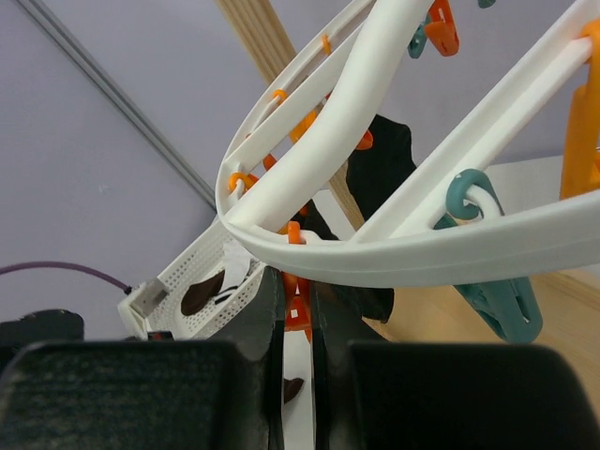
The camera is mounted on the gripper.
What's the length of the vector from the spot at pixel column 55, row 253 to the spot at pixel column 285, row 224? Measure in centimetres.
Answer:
roughly 76.5 cm
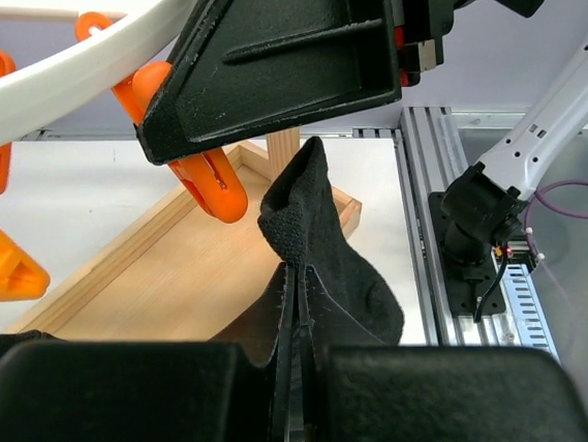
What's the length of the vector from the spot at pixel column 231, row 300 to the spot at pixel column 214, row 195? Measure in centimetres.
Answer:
roughly 41.3 cm
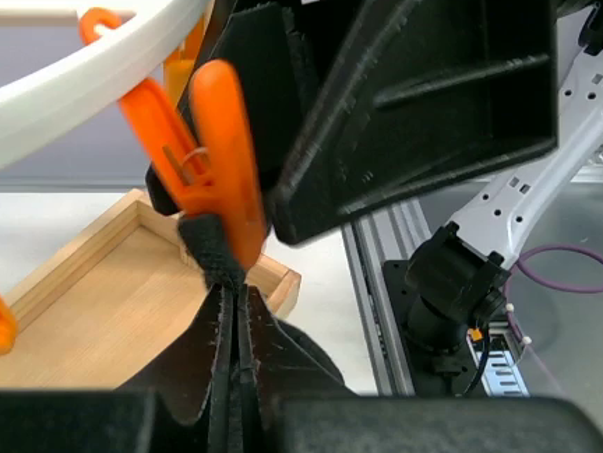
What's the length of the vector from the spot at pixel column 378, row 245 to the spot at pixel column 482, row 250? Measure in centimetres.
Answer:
roughly 21.4 cm
